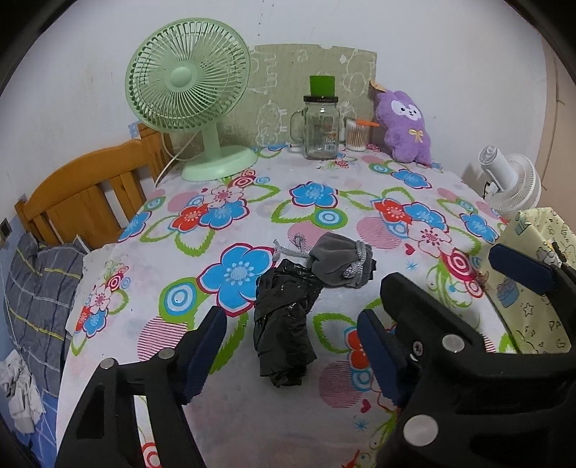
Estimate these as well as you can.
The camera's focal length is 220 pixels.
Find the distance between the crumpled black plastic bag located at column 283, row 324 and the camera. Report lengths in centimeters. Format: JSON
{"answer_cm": 14.4}

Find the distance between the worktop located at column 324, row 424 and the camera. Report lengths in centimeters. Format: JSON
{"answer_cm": 11.6}

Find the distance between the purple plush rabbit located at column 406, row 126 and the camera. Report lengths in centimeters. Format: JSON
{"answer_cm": 40.5}

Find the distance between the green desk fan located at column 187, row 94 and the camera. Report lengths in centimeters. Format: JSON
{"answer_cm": 24.8}

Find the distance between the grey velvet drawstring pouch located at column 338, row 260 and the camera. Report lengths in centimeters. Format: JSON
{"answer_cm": 17.9}

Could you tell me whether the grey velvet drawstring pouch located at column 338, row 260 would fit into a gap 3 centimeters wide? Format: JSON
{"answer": false}

